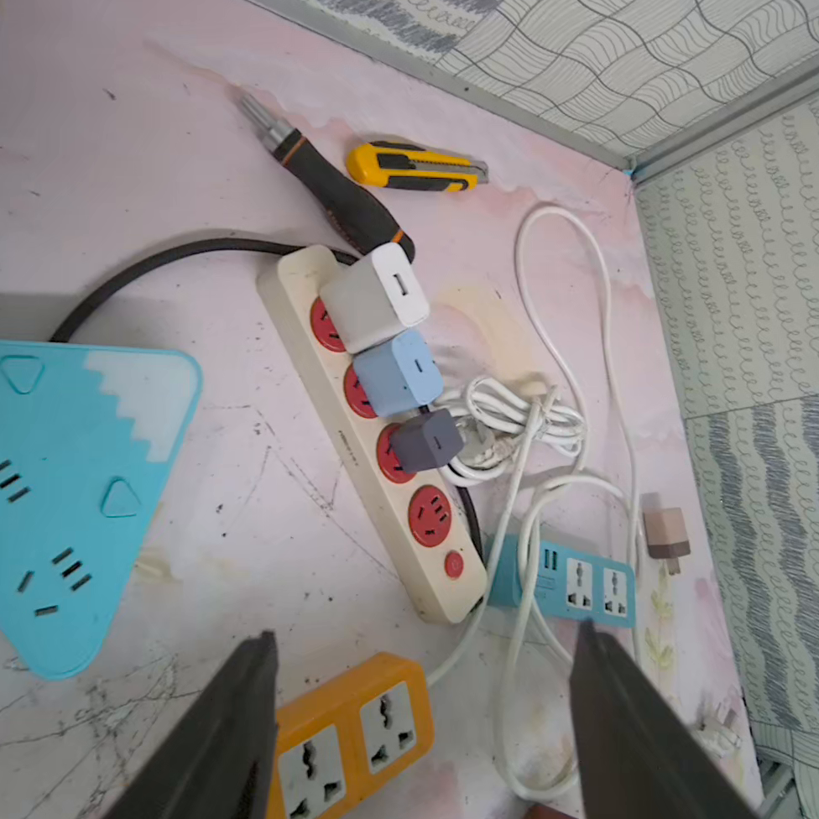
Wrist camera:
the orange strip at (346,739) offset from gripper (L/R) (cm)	left: 4.3
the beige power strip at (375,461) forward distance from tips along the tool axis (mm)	228
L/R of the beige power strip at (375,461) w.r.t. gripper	left
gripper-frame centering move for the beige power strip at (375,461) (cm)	left: 3.2 and down: 13.2
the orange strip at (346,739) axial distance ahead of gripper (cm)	12.0
